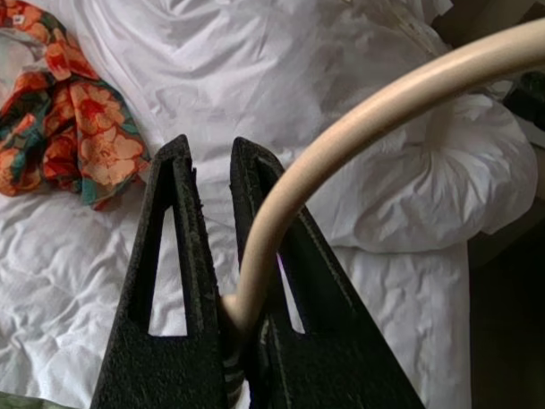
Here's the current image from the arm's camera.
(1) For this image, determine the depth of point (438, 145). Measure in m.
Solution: 1.077
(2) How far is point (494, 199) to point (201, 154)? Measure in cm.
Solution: 52.8
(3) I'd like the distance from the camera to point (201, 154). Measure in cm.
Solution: 87.4
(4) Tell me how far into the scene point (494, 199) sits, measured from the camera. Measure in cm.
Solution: 107.6
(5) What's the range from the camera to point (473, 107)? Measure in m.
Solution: 1.210
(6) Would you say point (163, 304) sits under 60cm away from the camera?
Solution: no
